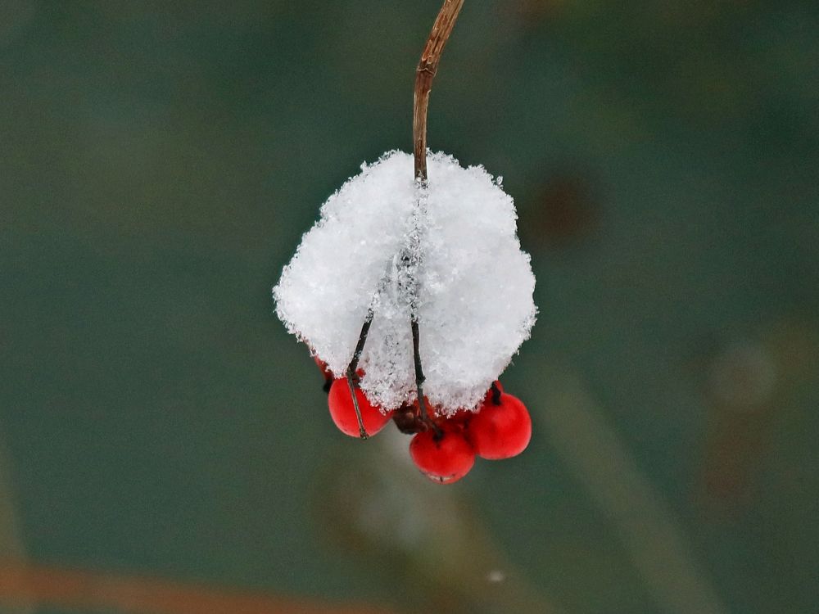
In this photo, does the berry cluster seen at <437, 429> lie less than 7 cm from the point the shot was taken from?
No.
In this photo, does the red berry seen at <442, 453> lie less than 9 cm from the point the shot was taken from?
No.
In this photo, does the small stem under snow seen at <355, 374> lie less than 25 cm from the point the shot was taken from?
Yes.
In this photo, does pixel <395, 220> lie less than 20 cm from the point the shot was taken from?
Yes.
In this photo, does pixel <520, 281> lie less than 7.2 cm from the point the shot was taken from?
No.
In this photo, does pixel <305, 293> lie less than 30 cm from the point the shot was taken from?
Yes.
